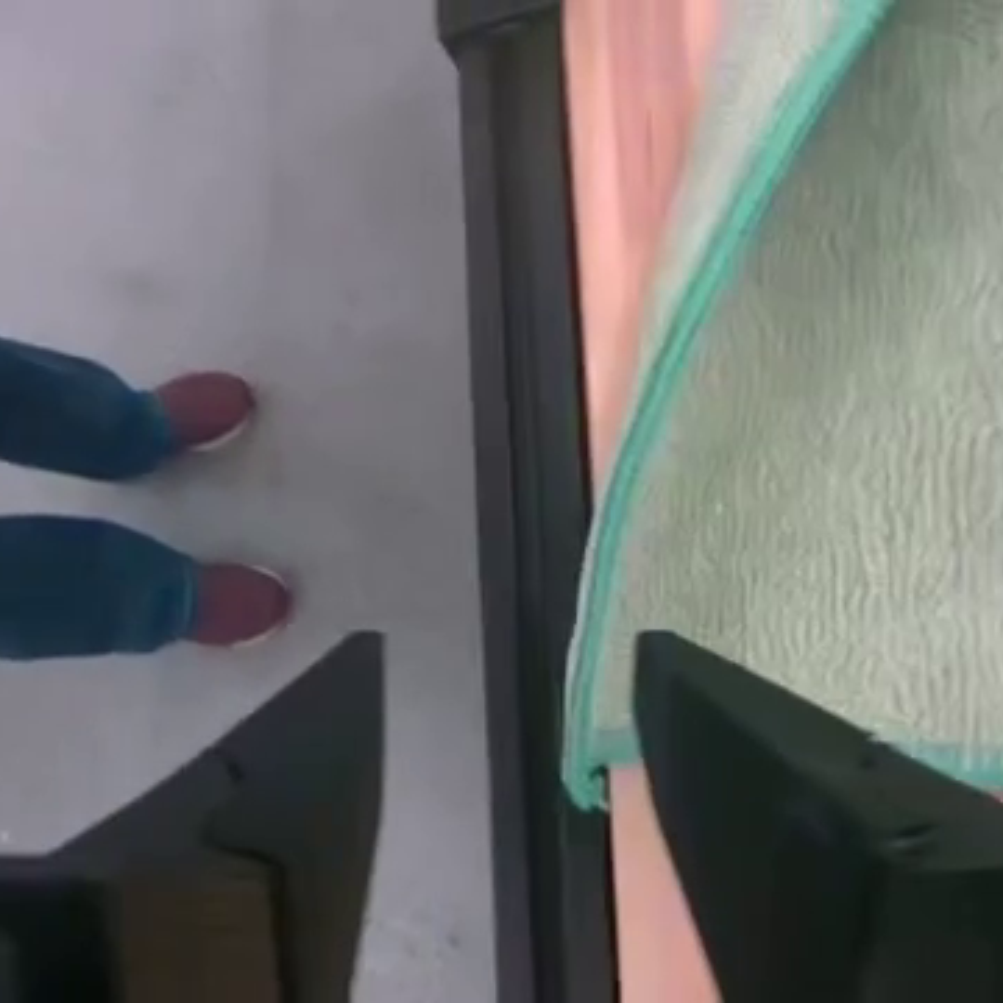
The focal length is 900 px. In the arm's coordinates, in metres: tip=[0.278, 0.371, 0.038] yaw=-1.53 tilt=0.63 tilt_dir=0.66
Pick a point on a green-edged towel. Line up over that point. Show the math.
Green-edged towel: pixel (957, 505)
Going straight down, the gripper lands at: (596, 652)
Gap right in the image ≈ 0.055 m
Gap up in the image ≈ 0.023 m
Image right, in the arm's axes = (cos(yaw), sin(yaw)) = (cos(-1.53), sin(-1.53)) = (0.041, -0.999)
Image up, in the arm's axes = (-sin(yaw), cos(yaw)) = (0.999, 0.041)
Move = gap right × image right + gap up × image up = 0.055 × (0.041, -0.999) + 0.023 × (0.999, 0.041) = (0.025, -0.054) m
Goal = tip + move = (0.278, 0.371) + (0.025, -0.054) = (0.303, 0.317) m
Length of the move = √(0.025² + (-0.054)²) = 0.060 m
Already lined up (within 0.02 m)? 0.060 ≥ 0.02, so no
